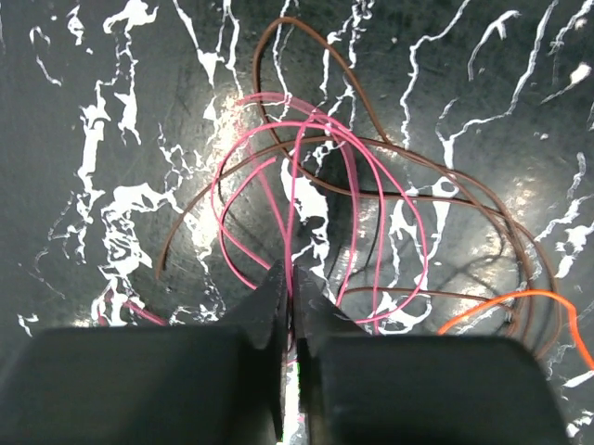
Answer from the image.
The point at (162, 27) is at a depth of 14.6 cm.
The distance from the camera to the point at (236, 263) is 17.9 cm.
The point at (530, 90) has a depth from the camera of 14.6 cm.
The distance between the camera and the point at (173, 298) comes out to 18.8 cm.
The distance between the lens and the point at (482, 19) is 13.9 cm.
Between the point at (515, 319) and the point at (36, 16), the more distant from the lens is the point at (515, 319).
